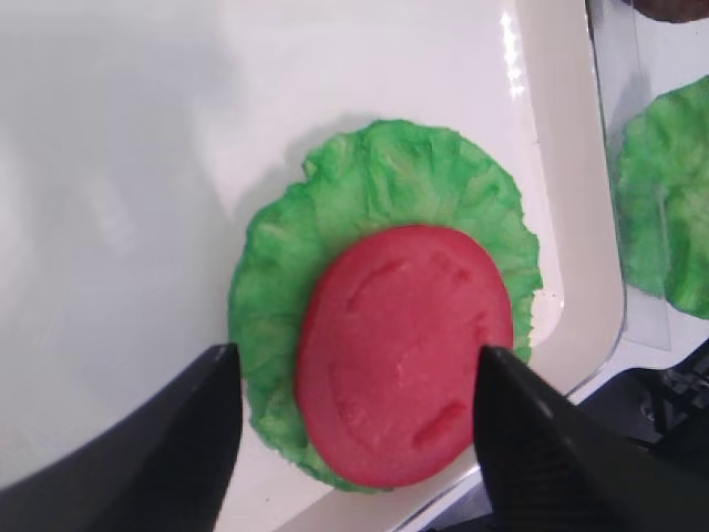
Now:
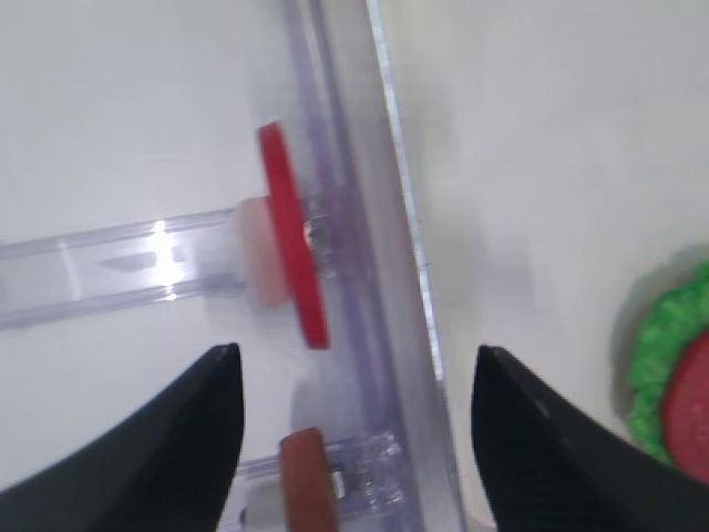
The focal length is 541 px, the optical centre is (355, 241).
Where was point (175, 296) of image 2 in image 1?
out of view
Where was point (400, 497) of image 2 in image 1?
out of view
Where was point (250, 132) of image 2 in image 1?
out of view
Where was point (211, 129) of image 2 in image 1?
out of view
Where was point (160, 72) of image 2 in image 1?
out of view
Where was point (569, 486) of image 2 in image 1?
on the gripper
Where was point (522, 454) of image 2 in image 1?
on the gripper
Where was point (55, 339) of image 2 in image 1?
out of view
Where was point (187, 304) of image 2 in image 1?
out of view
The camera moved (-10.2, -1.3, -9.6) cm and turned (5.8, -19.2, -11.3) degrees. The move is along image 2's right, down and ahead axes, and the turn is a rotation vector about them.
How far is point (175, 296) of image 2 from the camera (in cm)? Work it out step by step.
In image 1: out of view, so can't triangulate
Depth ≈ 23.0 cm
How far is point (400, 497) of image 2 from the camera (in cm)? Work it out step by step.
In image 1: out of view, so can't triangulate
Depth ≈ 25.8 cm
